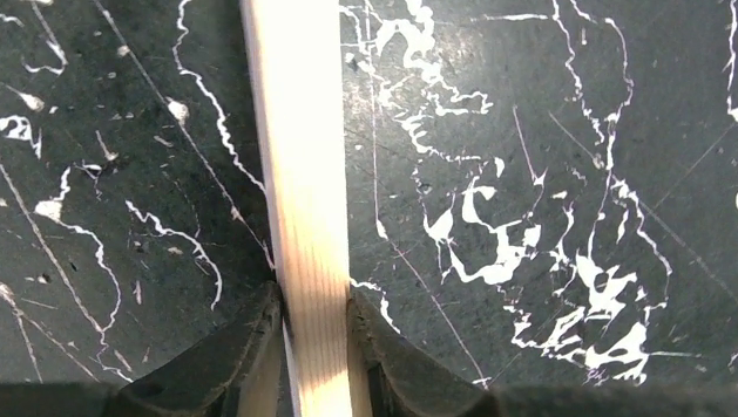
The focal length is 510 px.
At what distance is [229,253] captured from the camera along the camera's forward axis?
5.38 inches

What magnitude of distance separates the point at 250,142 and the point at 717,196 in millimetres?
166

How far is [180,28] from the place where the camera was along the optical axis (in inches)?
4.32

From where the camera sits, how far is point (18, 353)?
0.128 metres

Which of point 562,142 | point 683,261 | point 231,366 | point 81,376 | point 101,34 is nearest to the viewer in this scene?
point 231,366

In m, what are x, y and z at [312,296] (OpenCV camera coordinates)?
(-0.016, 0.024, 0.138)

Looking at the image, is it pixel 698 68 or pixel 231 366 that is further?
pixel 698 68

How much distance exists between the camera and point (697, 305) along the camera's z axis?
21.6 centimetres

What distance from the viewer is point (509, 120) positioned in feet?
0.486

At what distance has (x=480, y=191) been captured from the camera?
156mm

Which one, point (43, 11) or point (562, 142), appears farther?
point (562, 142)

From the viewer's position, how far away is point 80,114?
0.110m

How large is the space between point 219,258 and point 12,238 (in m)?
0.051

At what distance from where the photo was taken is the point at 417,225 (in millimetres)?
153

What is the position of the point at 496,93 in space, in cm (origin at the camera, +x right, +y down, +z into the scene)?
(3.4, -3.1, 14.3)

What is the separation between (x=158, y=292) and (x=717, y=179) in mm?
188

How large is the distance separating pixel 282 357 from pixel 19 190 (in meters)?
0.086

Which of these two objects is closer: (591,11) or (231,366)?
(231,366)

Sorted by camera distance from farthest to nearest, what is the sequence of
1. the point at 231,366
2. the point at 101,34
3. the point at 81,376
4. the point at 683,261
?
the point at 683,261 > the point at 81,376 > the point at 101,34 > the point at 231,366

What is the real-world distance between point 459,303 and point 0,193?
0.447 ft

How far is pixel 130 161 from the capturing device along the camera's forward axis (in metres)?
0.118

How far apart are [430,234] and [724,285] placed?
140 mm

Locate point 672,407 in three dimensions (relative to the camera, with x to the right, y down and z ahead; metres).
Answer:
(0.019, 0.013, 0.034)
